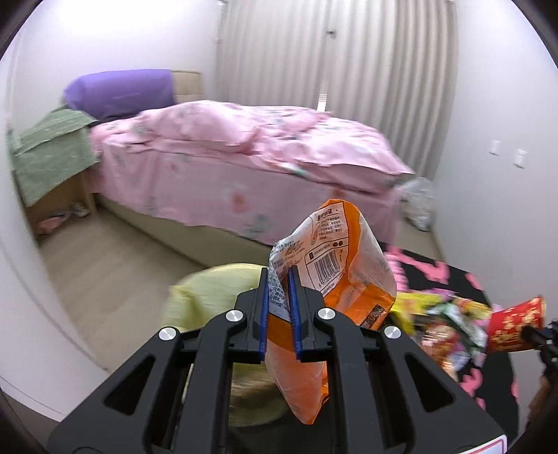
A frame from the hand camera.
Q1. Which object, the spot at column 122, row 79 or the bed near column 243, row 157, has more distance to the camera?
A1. the spot at column 122, row 79

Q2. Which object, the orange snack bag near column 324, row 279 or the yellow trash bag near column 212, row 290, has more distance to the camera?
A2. the yellow trash bag

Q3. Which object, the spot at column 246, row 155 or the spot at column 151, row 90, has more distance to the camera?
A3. the spot at column 151, row 90

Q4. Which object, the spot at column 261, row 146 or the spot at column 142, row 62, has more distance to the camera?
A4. the spot at column 142, row 62

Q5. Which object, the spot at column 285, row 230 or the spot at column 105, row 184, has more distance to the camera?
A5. the spot at column 105, row 184

